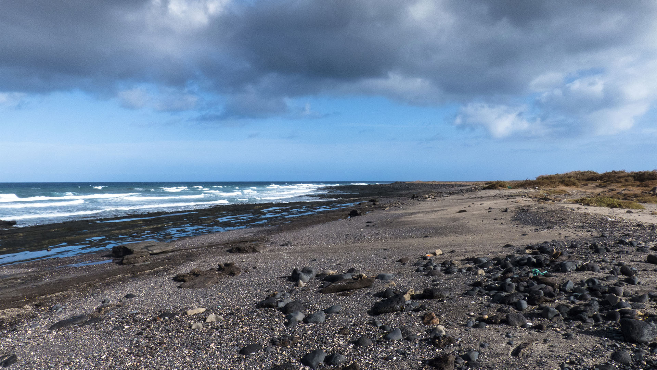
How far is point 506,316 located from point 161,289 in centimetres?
700

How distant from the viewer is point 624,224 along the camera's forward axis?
10.9m

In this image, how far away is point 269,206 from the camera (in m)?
32.6

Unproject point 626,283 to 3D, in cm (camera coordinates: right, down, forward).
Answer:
(509, 168, 586)

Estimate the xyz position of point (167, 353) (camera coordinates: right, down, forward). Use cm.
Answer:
(-224, 233, 475)

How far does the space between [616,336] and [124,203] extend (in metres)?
42.0

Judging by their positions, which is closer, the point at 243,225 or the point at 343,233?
the point at 343,233

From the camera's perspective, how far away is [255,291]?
23.8ft

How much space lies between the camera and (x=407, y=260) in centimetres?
893

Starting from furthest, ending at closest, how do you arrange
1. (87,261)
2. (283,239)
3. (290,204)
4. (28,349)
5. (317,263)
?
(290,204) → (283,239) → (87,261) → (317,263) → (28,349)

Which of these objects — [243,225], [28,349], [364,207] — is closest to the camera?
[28,349]

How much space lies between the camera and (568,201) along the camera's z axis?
17031 millimetres

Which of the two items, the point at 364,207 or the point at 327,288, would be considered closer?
the point at 327,288

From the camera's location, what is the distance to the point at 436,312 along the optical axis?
5324mm

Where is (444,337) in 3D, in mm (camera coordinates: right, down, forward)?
(1519, 1993, 4477)

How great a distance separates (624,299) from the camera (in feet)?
16.8

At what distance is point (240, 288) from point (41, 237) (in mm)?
14893

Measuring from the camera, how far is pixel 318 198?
149 ft

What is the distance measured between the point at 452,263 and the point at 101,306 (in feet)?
24.9

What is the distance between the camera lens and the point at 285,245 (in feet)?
42.0

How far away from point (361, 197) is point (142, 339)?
4023 cm

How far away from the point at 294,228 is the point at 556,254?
40.1ft

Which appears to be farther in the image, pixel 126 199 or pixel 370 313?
pixel 126 199
